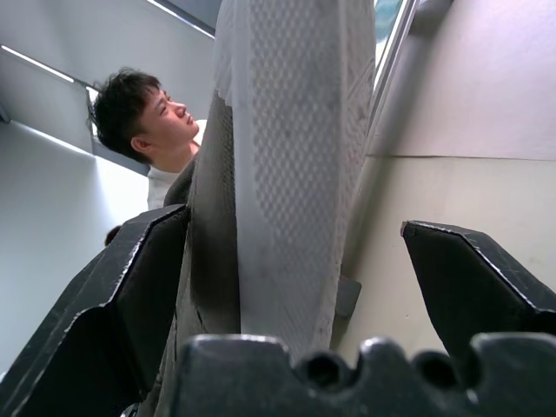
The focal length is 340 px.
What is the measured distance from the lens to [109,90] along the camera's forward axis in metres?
0.781

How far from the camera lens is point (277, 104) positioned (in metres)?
0.066

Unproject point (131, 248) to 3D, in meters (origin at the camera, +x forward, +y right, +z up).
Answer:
(0.069, -0.029, -0.008)

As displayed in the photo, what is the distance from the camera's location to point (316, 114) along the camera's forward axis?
65mm

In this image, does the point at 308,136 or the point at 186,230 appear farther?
the point at 186,230

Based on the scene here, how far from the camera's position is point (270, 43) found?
6.4 cm

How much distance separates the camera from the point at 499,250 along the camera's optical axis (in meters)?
0.075

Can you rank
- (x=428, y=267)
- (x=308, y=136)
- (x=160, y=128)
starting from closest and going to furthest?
1. (x=308, y=136)
2. (x=428, y=267)
3. (x=160, y=128)

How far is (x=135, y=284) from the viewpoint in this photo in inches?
2.51

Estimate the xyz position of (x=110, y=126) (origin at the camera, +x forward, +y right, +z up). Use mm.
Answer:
(792, -382, 185)

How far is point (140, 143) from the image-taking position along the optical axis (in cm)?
81.6

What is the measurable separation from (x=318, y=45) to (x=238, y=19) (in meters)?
0.017

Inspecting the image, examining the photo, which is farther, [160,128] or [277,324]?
[160,128]

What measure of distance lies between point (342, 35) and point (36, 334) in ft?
0.243

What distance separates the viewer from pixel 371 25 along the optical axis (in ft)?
0.227

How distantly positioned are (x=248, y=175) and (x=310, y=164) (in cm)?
1.3

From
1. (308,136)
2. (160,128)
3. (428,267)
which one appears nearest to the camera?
(308,136)

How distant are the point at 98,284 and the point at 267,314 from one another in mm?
36

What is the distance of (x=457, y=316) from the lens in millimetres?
78

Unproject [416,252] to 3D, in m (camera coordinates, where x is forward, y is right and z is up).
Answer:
(0.099, 0.041, -0.013)
